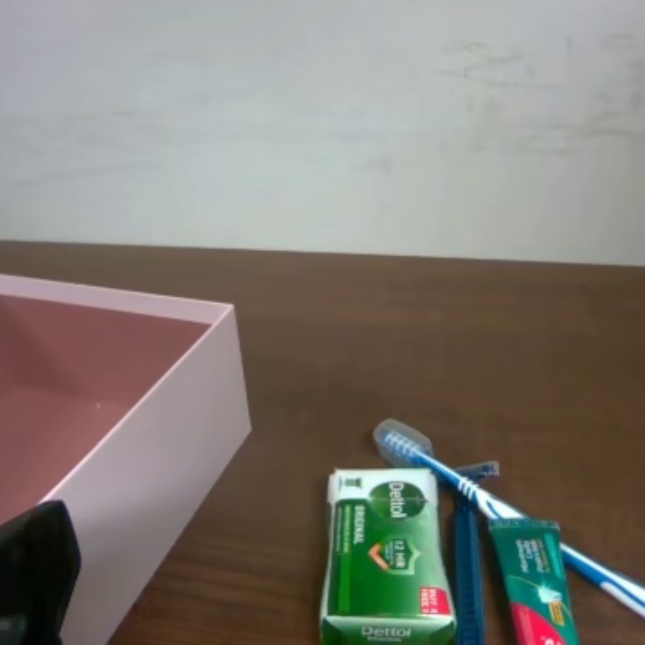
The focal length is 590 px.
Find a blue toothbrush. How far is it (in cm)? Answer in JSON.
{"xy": [404, 445], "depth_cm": 33.4}
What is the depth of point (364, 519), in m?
0.273
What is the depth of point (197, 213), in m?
0.641
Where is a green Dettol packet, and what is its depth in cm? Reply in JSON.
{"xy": [388, 606], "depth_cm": 23.6}
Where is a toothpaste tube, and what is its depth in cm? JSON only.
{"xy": [525, 537], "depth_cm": 28.0}
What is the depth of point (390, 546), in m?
0.259
